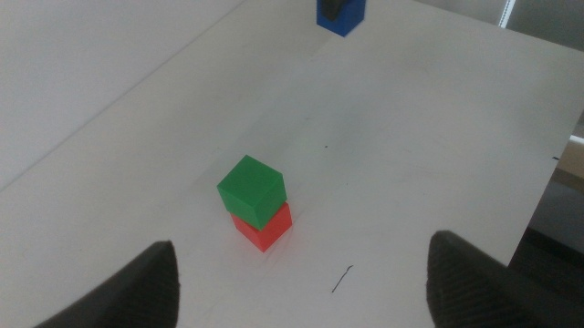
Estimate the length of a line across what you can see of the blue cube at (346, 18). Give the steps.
Real span ~ 5.6 cm
Opposite edges: (317, 18), (363, 18)
Apparent span = 363 - 317 = 46 px
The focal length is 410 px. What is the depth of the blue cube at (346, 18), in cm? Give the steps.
Depth = focal length * real span / apparent span = 410 * 5.6 / 46 = 49.9 cm
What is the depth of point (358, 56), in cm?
72.3
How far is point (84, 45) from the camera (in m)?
0.60
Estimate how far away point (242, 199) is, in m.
0.41
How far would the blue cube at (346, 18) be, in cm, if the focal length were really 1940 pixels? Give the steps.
Depth = focal length * real span / apparent span = 1940 * 5.6 / 46 = 236.2 cm
